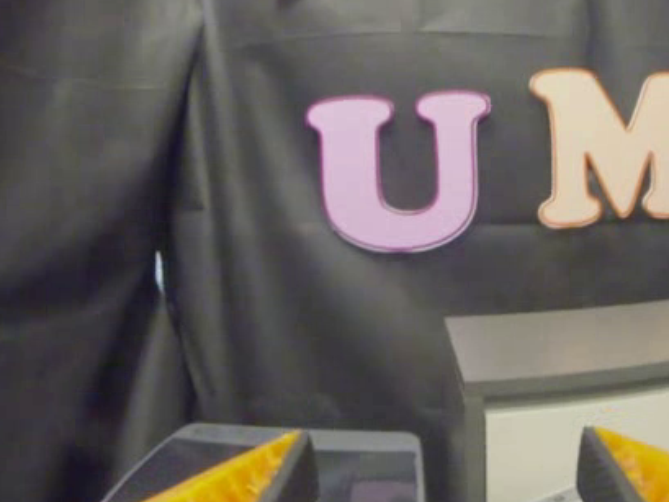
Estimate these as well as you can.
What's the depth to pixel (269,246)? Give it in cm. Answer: 76.3 cm
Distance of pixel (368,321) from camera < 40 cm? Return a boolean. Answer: false
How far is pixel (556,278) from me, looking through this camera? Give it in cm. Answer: 71.3 cm
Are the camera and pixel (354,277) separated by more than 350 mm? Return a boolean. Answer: true
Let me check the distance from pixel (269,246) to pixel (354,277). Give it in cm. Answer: 13.1 cm
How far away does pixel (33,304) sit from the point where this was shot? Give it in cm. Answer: 58.7 cm
